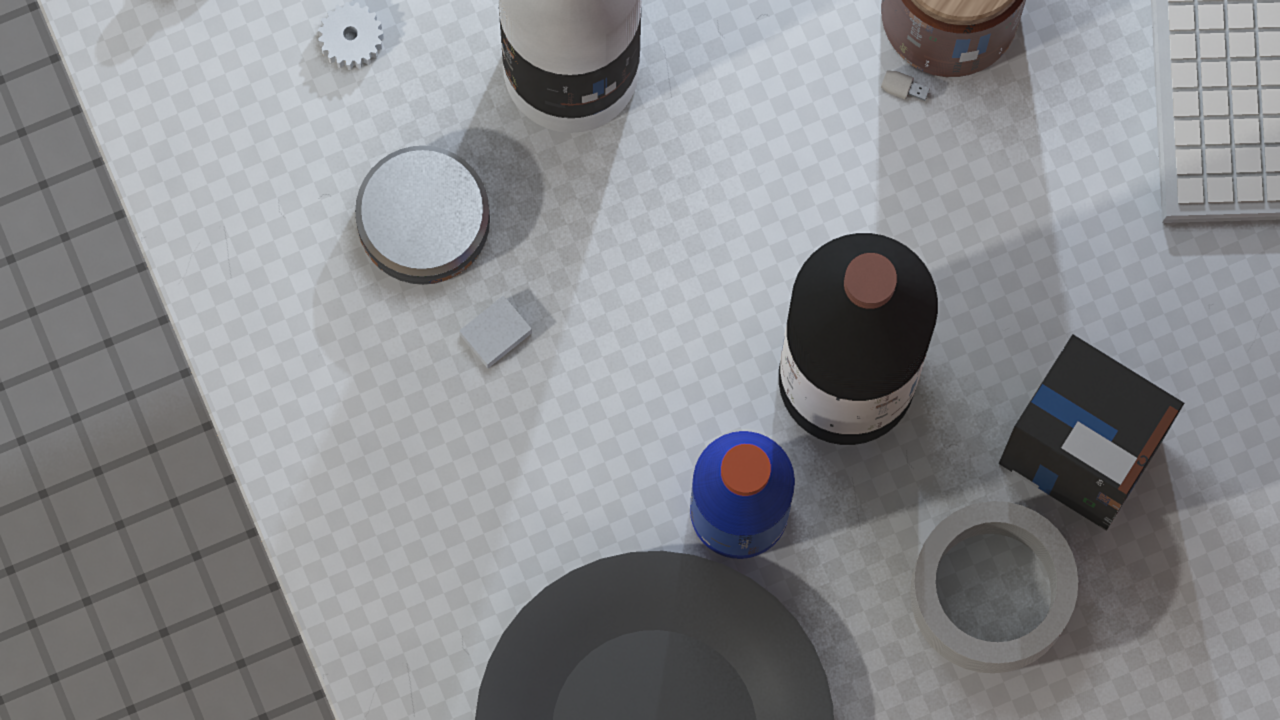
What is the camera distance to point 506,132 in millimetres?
3485

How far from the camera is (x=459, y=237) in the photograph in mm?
3436

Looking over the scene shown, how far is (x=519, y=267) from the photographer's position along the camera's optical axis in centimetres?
346.9

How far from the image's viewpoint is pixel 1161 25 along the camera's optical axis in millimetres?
3487

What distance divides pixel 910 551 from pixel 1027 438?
0.150 metres

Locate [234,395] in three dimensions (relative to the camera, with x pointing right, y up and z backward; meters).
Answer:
(-0.258, -0.023, -3.452)

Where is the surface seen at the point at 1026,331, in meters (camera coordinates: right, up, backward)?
(0.247, 0.018, -3.463)

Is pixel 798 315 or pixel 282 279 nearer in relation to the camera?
pixel 798 315

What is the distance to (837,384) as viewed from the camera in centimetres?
325.7

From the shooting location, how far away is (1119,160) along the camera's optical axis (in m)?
3.485

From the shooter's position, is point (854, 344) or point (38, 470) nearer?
point (854, 344)

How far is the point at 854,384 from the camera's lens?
3244 mm

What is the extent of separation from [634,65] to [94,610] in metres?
1.084

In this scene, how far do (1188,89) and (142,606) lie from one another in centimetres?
119.6

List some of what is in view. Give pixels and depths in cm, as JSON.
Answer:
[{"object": "box", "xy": [1089, 432], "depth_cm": 331.3}]

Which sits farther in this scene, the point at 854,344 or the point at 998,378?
the point at 998,378

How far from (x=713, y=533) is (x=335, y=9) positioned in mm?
428

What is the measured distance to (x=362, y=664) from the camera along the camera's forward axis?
11.220 ft
